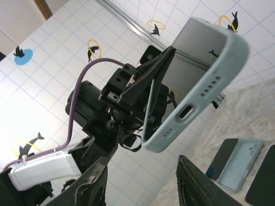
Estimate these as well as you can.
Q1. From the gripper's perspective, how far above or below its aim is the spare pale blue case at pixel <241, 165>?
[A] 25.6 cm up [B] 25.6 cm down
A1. B

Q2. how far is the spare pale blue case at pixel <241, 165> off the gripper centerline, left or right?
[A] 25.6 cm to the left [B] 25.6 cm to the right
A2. B

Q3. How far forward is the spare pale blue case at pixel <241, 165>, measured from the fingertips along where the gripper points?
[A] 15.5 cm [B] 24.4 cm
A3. B

